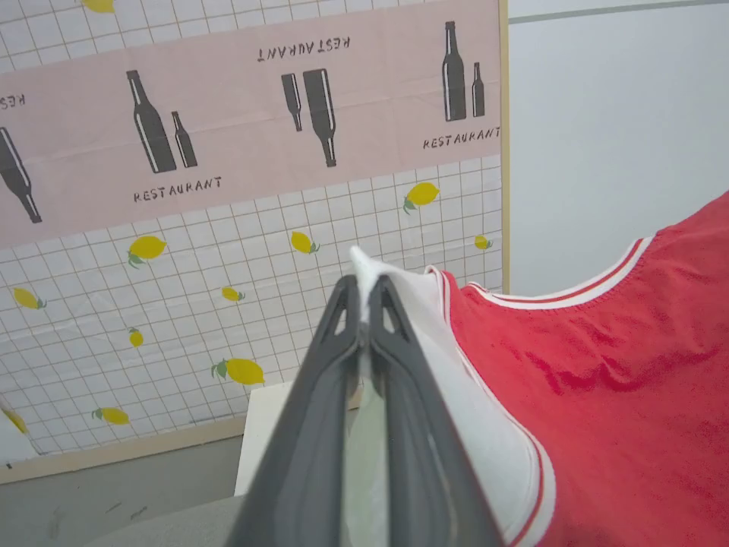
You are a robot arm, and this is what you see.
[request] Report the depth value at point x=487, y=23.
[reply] 27.7 inches
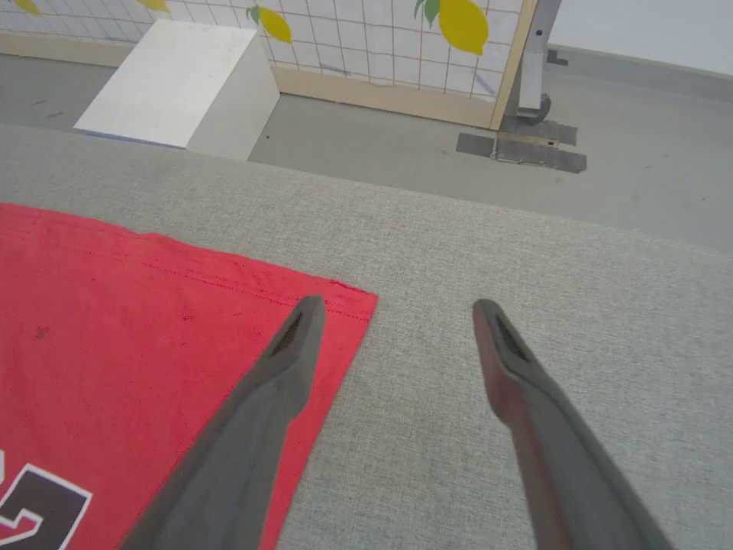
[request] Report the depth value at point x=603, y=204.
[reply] 26.5 inches
